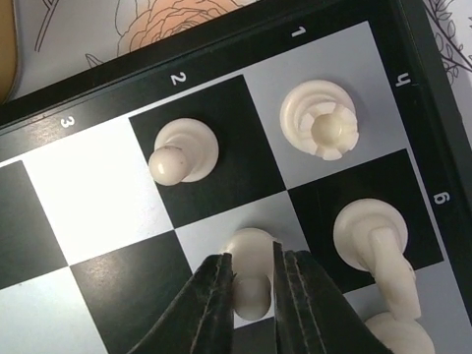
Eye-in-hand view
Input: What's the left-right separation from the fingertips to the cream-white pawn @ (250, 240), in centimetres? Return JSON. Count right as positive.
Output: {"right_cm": -0.3}
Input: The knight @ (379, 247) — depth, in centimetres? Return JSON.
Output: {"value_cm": 8.3}
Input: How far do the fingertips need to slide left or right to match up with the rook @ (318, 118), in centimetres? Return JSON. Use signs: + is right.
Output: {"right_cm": 1.0}
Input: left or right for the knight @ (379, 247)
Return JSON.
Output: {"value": "right"}
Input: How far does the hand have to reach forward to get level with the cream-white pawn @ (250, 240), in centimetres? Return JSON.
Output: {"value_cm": 1.3}
